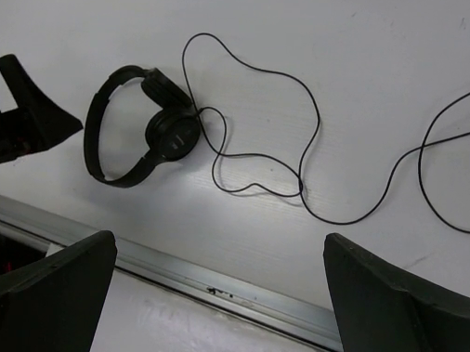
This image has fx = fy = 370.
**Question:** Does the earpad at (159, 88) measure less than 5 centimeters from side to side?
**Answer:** Yes

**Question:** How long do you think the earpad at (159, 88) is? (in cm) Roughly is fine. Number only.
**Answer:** 6

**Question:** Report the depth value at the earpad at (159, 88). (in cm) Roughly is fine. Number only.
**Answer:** 44

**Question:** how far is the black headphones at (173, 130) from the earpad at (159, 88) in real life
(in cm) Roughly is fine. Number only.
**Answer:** 6

